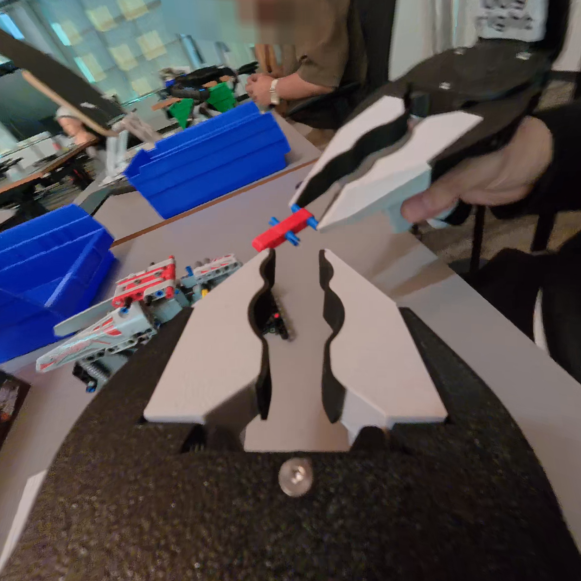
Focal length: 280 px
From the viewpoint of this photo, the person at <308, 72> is 781 mm away.
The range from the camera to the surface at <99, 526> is 46 mm.
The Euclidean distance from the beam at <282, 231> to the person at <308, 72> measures 861 mm.
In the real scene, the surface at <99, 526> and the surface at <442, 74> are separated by 242 mm, point to point.
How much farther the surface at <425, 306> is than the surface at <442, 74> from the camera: 63 mm.
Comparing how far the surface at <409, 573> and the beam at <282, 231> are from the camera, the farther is the beam at <282, 231>.
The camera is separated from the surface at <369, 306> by 96 mm.
